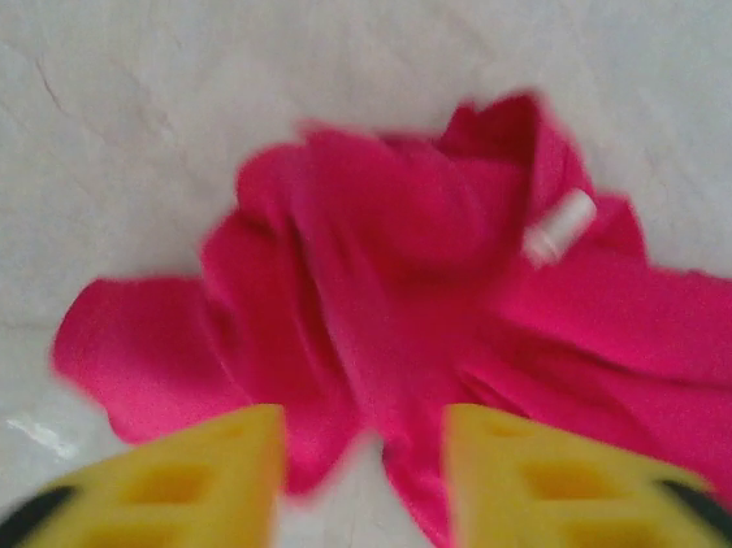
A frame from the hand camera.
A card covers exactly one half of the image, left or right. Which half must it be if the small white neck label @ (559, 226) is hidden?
right
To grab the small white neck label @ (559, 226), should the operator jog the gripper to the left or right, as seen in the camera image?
right
